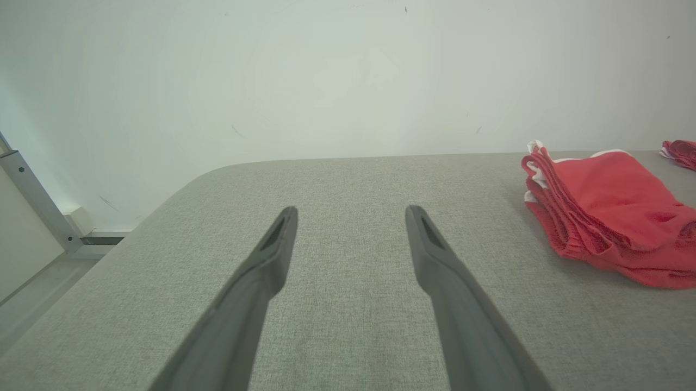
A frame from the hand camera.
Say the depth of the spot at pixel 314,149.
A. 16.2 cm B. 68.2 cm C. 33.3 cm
B
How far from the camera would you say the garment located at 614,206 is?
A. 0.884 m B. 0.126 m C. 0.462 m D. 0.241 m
D
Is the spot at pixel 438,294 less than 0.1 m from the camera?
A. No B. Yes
B
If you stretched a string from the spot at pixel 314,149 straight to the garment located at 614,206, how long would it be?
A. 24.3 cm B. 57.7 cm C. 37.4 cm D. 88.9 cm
B
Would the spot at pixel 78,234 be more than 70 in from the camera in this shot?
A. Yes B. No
B
